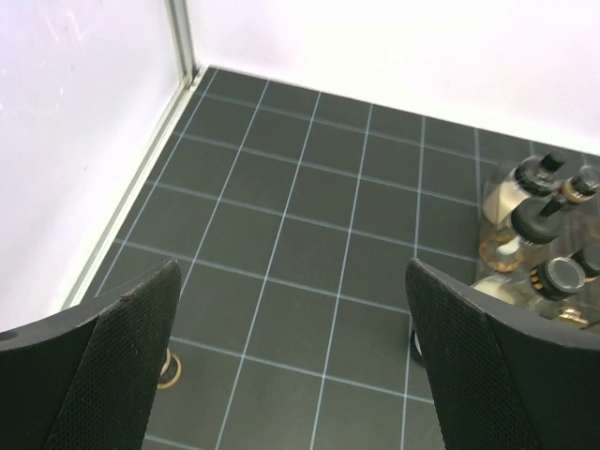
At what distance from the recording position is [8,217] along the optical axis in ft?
1.287

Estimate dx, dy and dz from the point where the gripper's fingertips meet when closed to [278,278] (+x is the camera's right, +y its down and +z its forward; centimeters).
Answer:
(-2.7, 5.4, 36.6)

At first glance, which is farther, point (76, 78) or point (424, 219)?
point (424, 219)

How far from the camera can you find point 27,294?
17.42 inches

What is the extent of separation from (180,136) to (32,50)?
0.263 m

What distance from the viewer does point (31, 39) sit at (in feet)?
1.222

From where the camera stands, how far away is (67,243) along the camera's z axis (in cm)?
48.9

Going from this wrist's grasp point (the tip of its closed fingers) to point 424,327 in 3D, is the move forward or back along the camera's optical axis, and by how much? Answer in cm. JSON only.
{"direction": "back", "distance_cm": 1.9}

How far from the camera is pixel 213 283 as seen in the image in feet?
1.648

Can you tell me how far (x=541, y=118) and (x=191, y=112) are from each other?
652 millimetres

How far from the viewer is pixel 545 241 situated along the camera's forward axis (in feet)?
1.551

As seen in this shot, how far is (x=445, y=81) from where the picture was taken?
0.664 metres

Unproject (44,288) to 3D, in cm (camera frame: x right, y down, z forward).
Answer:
(-32.7, 7.8, 46.5)

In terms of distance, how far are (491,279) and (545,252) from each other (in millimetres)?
288

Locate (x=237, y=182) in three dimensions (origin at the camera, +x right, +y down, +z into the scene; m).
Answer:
(-0.101, -0.072, 0.592)

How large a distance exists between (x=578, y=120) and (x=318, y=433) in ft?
2.323

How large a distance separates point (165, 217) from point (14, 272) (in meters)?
0.193

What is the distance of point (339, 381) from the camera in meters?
0.455

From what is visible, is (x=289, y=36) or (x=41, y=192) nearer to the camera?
(x=41, y=192)

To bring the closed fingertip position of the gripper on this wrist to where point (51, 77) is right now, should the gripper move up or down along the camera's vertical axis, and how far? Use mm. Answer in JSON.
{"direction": "up", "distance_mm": 186}

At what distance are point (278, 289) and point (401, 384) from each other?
199 mm

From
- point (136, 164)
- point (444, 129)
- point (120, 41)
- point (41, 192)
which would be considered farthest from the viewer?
point (444, 129)

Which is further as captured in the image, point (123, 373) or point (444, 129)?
point (444, 129)

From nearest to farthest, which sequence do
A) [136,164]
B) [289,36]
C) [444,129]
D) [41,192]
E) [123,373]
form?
[123,373] < [41,192] < [136,164] < [289,36] < [444,129]

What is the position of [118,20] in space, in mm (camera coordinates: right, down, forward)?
(-248, -282, 496)

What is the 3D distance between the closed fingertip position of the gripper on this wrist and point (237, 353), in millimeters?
349

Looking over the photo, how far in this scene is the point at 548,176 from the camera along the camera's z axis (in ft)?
1.648
